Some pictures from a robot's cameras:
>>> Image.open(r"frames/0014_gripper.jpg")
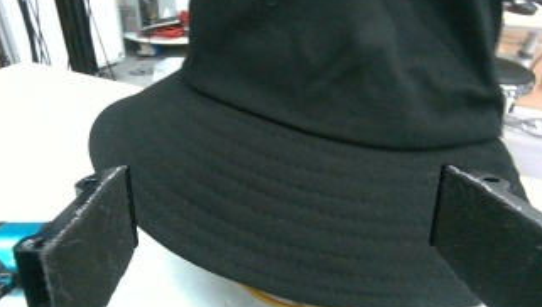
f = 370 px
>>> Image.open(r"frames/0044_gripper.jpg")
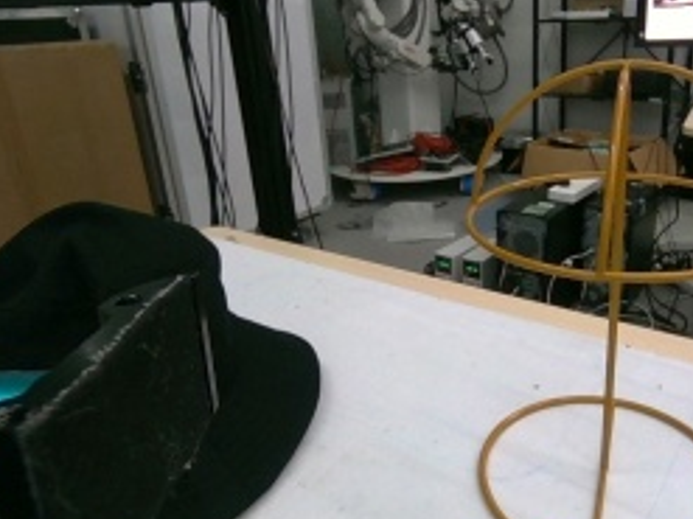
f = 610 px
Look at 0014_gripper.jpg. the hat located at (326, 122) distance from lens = 16.5 centimeters
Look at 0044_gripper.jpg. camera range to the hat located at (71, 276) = 38.9 centimeters
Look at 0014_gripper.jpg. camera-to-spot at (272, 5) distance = 16.2 centimeters
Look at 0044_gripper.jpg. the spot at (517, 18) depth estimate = 340.0 centimeters
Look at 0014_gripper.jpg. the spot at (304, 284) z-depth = 14.4 centimeters
